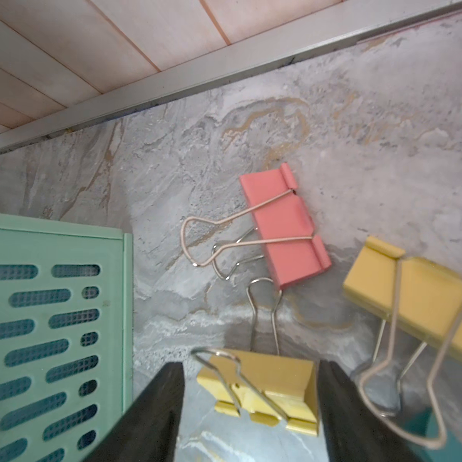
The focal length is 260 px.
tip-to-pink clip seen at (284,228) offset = 1.3 cm to the right / 3.7 cm up / 3.8 cm forward
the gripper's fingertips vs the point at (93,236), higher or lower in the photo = lower
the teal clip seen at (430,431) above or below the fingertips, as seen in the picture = below
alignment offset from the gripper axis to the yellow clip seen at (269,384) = 0.6 cm to the right / 0.9 cm down
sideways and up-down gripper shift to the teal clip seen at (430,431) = 6.3 cm to the right / 1.5 cm down
